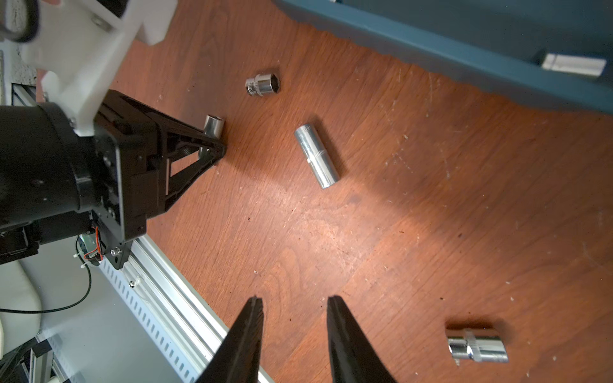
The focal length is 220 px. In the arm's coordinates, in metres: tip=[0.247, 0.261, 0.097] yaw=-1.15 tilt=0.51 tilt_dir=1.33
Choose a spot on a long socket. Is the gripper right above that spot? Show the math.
Long socket: at (317, 155)
Going straight down, the gripper lands at: (343, 239)
Error right in the image ~ -0.019 m
Error up in the image ~ 0.062 m
Image right, in the arm's axes = (cos(yaw), sin(yaw)) = (cos(-1.15), sin(-1.15)) = (0.408, -0.913)
Image up, in the arm's axes = (-sin(yaw), cos(yaw)) = (0.913, 0.408)
Move = error right * image right + error up * image up = -0.019 * (0.408, -0.913) + 0.062 * (0.913, 0.408) = (0.049, 0.043) m
Goal = tip + move = (0.247, 0.261) + (0.049, 0.043) = (0.296, 0.304) m
Length of the move = sqrt(0.049**2 + 0.043**2) = 0.065 m
Lined up (within 0.02 m)? 0.065 >= 0.02, so no
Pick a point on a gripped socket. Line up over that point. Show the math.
Gripped socket: at (214, 126)
Going straight down, the gripper lands at: (343, 239)
Error right in the image ~ -0.125 m
Error up in the image ~ 0.086 m
Image right, in the arm's axes = (cos(yaw), sin(yaw)) = (cos(-1.15), sin(-1.15)) = (0.408, -0.913)
Image up, in the arm's axes = (-sin(yaw), cos(yaw)) = (0.913, 0.408)
Move = error right * image right + error up * image up = -0.125 * (0.408, -0.913) + 0.086 * (0.913, 0.408) = (0.028, 0.149) m
Goal = tip + move = (0.247, 0.261) + (0.028, 0.149) = (0.275, 0.410) m
Length of the move = sqrt(0.028**2 + 0.149**2) = 0.152 m
Lined up already (within 0.02 m)? 0.152 >= 0.02, so no
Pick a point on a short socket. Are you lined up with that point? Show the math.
Short socket: at (264, 84)
Going straight down, the gripper lands at: (343, 239)
Error right in the image ~ -0.064 m
Error up in the image ~ 0.113 m
Image right, in the arm's axes = (cos(yaw), sin(yaw)) = (cos(-1.15), sin(-1.15)) = (0.408, -0.913)
Image up, in the arm's axes = (-sin(yaw), cos(yaw)) = (0.913, 0.408)
Move = error right * image right + error up * image up = -0.064 * (0.408, -0.913) + 0.113 * (0.913, 0.408) = (0.077, 0.105) m
Goal = tip + move = (0.247, 0.261) + (0.077, 0.105) = (0.324, 0.366) m
Length of the move = sqrt(0.077**2 + 0.105**2) = 0.130 m
Lined up (within 0.02 m)? 0.130 >= 0.02, so no
